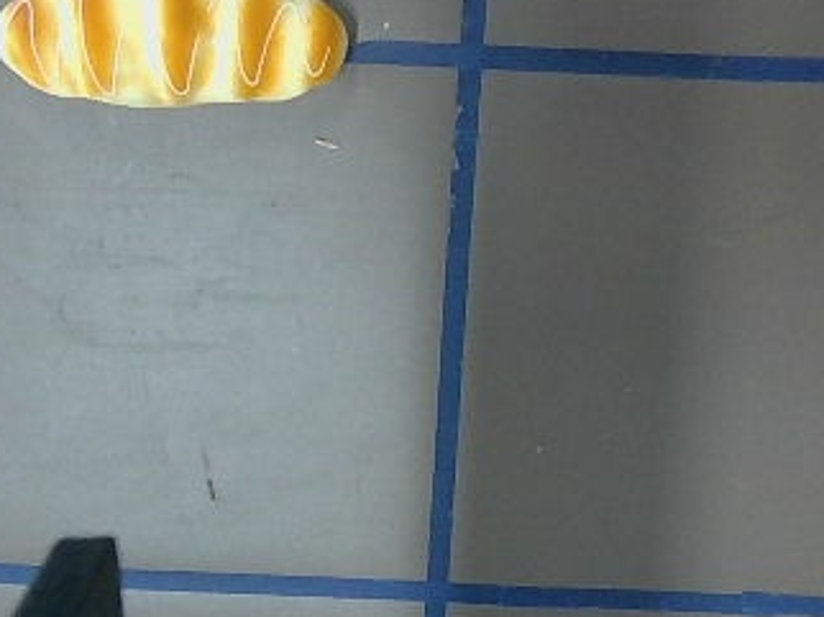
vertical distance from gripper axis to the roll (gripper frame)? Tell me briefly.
Offset is 2.6 in up.
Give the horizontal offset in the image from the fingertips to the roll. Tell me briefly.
4.2 in to the left.
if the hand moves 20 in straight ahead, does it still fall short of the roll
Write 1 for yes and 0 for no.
0
